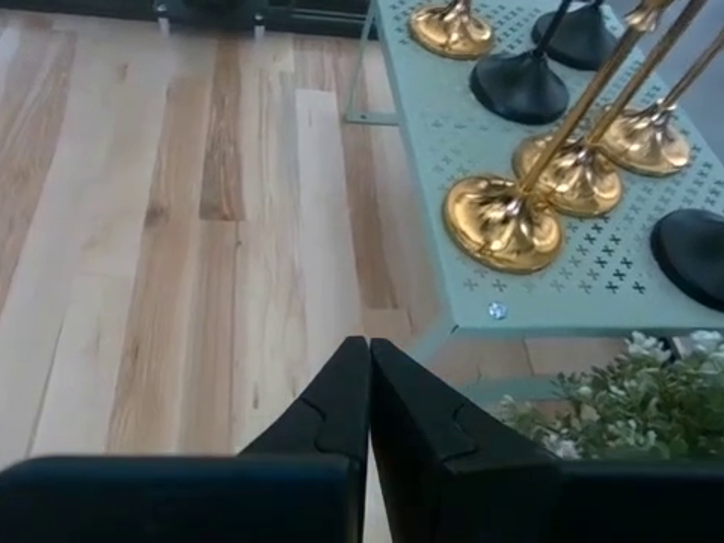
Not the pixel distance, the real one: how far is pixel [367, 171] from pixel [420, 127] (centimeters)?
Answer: About 17 centimeters apart.
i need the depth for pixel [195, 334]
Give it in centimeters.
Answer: About 35 centimeters from the camera.
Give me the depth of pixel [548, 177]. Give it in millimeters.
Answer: It's roughly 285 millimeters from the lens.
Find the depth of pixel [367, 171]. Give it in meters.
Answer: It's about 0.47 meters away.
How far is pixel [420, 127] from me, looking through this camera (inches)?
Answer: Pixel [420, 127] sits about 12 inches away.
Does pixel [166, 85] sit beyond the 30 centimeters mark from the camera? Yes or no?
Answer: Yes.
